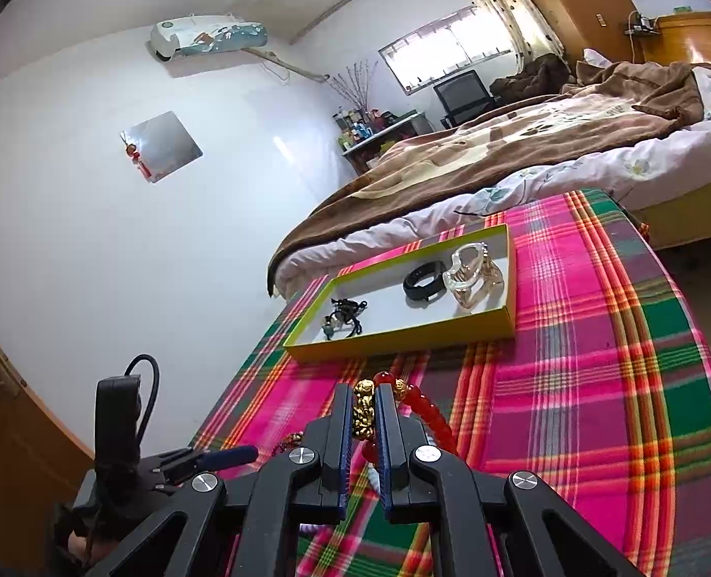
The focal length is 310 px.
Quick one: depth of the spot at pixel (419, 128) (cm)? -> It's about 241.7 cm away.
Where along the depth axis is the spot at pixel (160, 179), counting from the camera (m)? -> It's about 1.370 m away.
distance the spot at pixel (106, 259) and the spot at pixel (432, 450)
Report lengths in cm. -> Looks like 155.3 cm.
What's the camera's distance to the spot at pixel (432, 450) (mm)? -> The camera is 75 mm from the spot at pixel (432, 450).
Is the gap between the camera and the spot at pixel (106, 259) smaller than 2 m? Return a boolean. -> True
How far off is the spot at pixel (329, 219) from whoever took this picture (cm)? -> It's 109.2 cm away.
